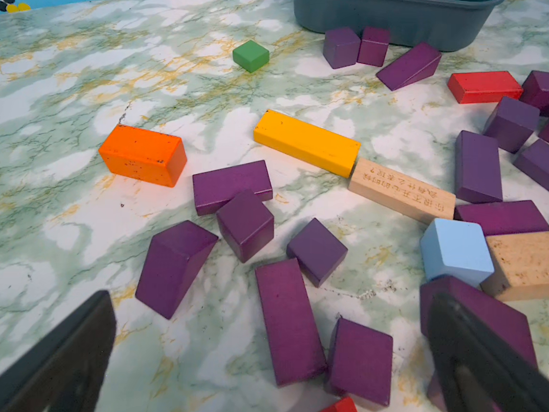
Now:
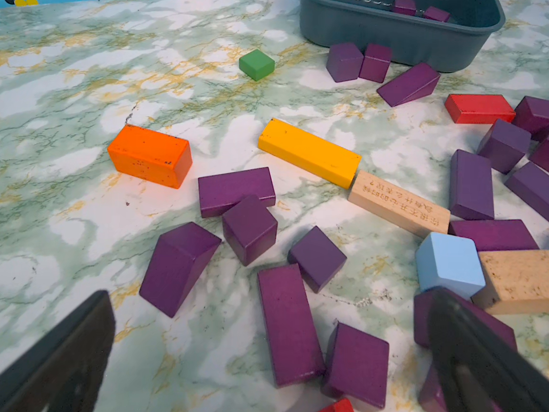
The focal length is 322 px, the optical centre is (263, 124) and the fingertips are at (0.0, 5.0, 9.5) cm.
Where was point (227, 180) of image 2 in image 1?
[222, 176]
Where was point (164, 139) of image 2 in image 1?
[155, 138]
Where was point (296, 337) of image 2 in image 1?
[297, 334]
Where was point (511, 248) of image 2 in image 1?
[521, 230]
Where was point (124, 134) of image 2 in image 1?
[115, 134]
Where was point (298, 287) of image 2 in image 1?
[297, 282]
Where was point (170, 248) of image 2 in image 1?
[163, 249]
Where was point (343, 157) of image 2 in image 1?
[342, 146]
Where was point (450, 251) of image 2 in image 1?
[456, 237]
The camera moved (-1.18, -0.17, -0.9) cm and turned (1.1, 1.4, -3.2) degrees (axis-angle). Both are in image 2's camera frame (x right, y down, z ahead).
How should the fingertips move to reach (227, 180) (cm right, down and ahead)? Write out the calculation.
In image 1: (222, 176)
Lens distortion: small
Without the rotation = (222, 176) rotated by (-1.1, -1.4, 3.2) degrees = (211, 180)
Shift in x = 211 - 227 = -16 px
Pixels from centre = 211 - 263 = -52 px
Depth = (focal length · move right - pixels from centre · move ahead) / shift = (322 · (-1.18) - (-52) · (-0.9)) / (-16) = (-379.96 - 46.8) / (-16) = -426.76 / (-16) = 26.7 cm
Right of the camera ≈ -3.0 cm
Down from the camera ≈ 4.3 cm
From the fingertips = (right, down, depth) - fingertips = (-3.0, 4.3, 26.7) - (0.0, 5.0, 9.5) = (-3.0, -0.7, 17.2) cm
Between the fingers? no
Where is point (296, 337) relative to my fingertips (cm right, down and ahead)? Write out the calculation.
In image 1: (297, 334)
Lens distortion: small
Without the rotation = (297, 334) rotated by (-1.1, -1.4, 3.2) degrees = (277, 344)
Shift in x = 277 - 296 = -19 px
Pixels from centre = 277 - 263 = 14 px
Depth = (focal length · move right - pixels from centre · move ahead) / shift = (322 · (-1.18) - 14 · (-0.9)) / (-19) = (-379.96 - (-12.6)) / (-19) = -367.36 / (-19) = 19.3 cm
Right of the camera ≈ 2.0 cm
Down from the camera ≈ 12.0 cm
From the fingertips = (right, down, depth) - fingertips = (2.0, 12.0, 19.3) - (0.0, 5.0, 9.5) = (2.0, 7.0, 9.8) cm
Between the fingers? no
